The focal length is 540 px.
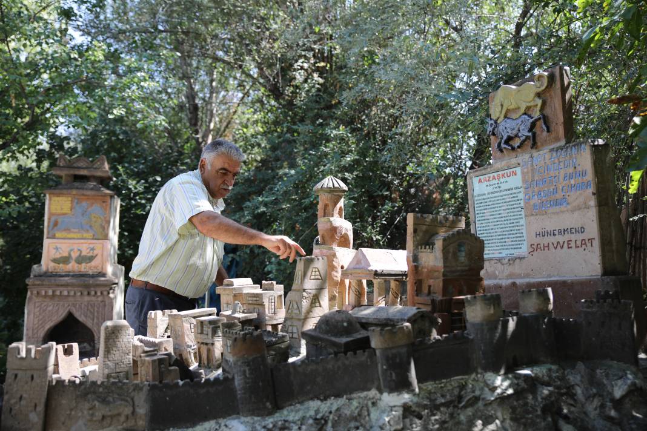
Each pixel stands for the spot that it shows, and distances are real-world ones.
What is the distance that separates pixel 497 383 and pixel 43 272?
531cm

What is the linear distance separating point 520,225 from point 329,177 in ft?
10.7

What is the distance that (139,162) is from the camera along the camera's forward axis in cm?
1530

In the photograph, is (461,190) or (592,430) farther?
(461,190)

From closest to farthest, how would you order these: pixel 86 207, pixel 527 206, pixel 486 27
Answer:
pixel 527 206 → pixel 86 207 → pixel 486 27

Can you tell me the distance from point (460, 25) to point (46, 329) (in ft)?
29.3

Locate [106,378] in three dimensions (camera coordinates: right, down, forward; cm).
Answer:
(-146, 109, 362)

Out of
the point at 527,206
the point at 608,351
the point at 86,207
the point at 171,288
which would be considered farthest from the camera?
the point at 86,207

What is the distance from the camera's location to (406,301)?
19.5 ft

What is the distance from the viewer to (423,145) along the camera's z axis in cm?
1168

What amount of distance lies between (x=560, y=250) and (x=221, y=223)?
336cm

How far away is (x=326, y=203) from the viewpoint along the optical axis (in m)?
7.98

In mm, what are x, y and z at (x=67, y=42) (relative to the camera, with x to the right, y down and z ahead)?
(-6596, -4473, 13898)

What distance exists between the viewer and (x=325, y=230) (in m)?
7.64

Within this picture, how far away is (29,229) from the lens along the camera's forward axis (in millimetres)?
13555

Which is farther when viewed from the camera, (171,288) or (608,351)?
(171,288)

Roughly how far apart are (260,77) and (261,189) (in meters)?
3.56

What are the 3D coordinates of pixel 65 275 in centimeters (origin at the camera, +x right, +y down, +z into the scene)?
(-307, 71, 642)

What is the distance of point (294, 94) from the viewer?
1504 cm

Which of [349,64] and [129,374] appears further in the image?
[349,64]

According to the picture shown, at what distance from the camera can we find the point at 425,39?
10406mm

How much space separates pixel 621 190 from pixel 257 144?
10.2m

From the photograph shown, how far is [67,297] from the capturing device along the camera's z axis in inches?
249
